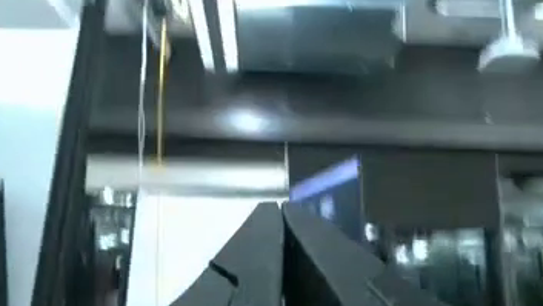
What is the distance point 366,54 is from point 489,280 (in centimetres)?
162.3

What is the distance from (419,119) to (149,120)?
1863mm

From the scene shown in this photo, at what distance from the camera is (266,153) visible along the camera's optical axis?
343.5cm

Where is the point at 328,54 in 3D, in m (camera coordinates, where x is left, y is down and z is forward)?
(-0.377, -0.663, 3.368)

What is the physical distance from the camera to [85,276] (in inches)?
127.07

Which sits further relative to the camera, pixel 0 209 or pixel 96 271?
pixel 96 271

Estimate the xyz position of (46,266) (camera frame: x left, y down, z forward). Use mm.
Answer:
(330, 167, 714)

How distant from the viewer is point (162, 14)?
317.5cm

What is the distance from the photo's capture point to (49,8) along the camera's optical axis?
8.850 feet

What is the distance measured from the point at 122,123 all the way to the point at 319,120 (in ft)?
4.534

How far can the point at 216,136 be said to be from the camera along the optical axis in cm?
345.9

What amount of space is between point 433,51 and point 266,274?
3770 millimetres

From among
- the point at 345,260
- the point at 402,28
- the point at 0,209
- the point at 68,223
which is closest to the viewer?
the point at 345,260

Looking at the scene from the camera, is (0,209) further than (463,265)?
No

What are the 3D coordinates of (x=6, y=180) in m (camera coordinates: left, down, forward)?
(1.498, 0.157, 2.723)

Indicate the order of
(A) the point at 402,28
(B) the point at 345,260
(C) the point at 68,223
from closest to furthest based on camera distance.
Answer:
(B) the point at 345,260
(C) the point at 68,223
(A) the point at 402,28

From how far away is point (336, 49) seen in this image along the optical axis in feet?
10.888

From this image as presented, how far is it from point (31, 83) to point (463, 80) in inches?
112.59

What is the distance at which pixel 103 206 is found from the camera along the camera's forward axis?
333.3 cm

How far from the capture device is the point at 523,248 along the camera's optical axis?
129.01 inches

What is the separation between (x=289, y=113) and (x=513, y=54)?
4.673ft

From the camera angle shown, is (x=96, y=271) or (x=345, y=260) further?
(x=96, y=271)

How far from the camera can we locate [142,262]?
3228mm
